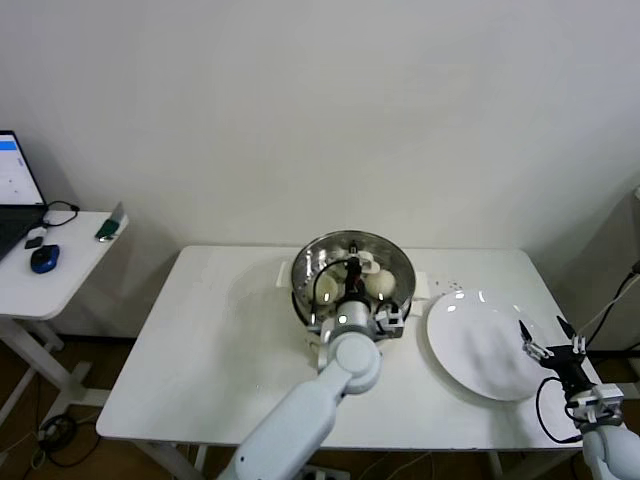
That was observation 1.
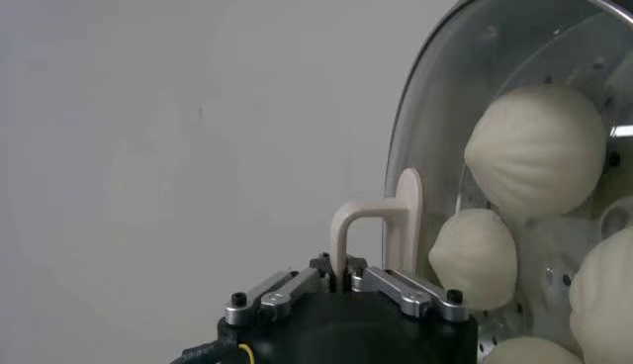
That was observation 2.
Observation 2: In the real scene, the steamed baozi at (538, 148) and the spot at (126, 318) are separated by 55.3 centimetres, point to point.
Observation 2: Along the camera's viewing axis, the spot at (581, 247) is 18.4 centimetres out.
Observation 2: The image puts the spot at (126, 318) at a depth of 48.0 centimetres.
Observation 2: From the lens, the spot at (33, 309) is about 47.6 centimetres away.
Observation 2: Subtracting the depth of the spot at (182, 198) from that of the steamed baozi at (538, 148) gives -30.5 centimetres.
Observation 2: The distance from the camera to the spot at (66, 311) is 47.8 centimetres.
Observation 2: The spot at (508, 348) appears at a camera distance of 19.7 centimetres.
